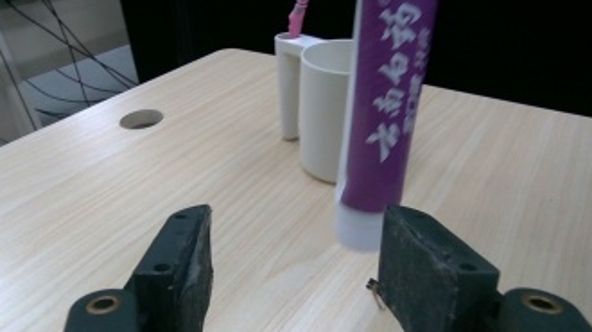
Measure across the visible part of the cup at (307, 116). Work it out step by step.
Actual size ≈ 10.4 cm
Opposite edges: (303, 165), (314, 38)
Apparent size = √((314 − 303)² + (165 − 38)²) = 127 px
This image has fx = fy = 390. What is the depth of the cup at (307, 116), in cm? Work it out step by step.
Distance from the camera = focal length × actual size / apparent size = 390 × 10.4 / 127 = 31.9 cm
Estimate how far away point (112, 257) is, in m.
0.274
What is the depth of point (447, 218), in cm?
29.4
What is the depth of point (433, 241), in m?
0.083
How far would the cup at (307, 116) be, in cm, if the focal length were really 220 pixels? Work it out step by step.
Distance from the camera = focal length × actual size / apparent size = 220 × 10.4 / 127 = 18.0 cm
